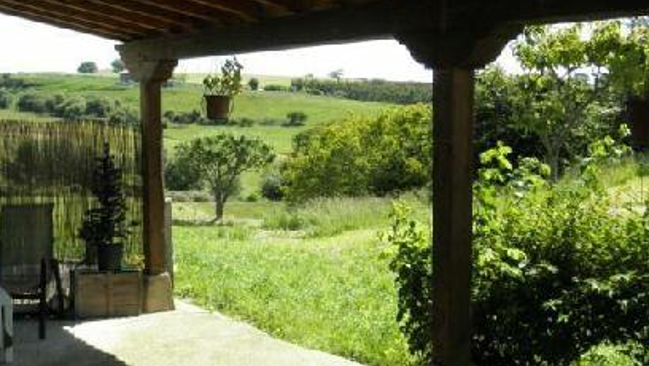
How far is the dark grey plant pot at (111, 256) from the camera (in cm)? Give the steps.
Opposite edges: (111, 241), (111, 271)
Physical size ≈ 27.1 cm
Size in pixels = 271 - 241 = 30 px
Focal length ≈ 770 px
Depth = focal length × physical size / size in pixels = 770 × 27.1 / 30 = 695.6 cm
